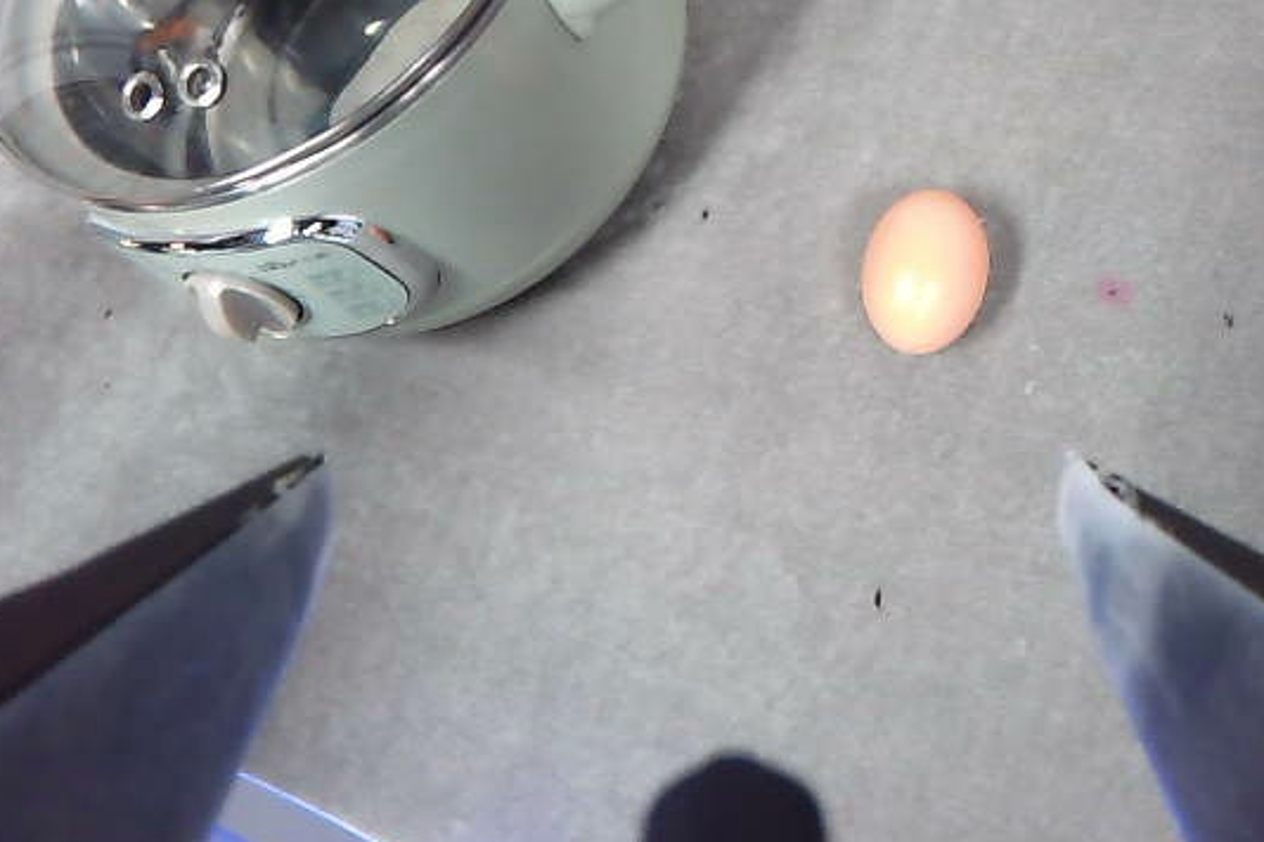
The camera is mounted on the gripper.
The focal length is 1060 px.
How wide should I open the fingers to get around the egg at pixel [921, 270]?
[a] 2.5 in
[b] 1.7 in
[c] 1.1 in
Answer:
b
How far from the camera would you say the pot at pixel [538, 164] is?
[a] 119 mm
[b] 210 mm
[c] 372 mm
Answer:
c
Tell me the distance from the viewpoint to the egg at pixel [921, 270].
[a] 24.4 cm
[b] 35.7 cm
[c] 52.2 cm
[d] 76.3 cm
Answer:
b
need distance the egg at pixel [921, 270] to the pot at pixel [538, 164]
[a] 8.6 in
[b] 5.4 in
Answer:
b
